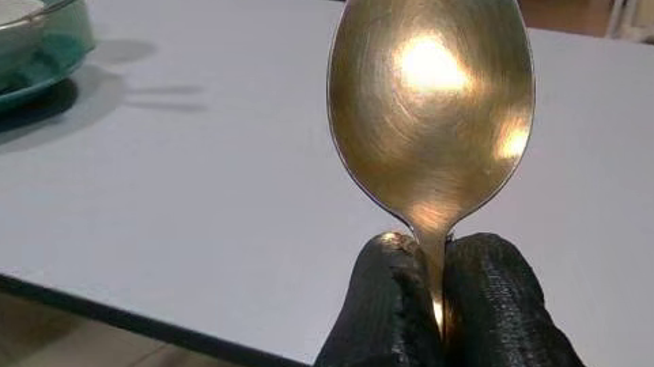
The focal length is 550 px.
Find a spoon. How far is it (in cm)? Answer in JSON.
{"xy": [428, 65], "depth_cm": 11.3}
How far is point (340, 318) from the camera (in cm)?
7.4
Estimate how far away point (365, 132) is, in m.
0.111
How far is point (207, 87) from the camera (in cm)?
52.5
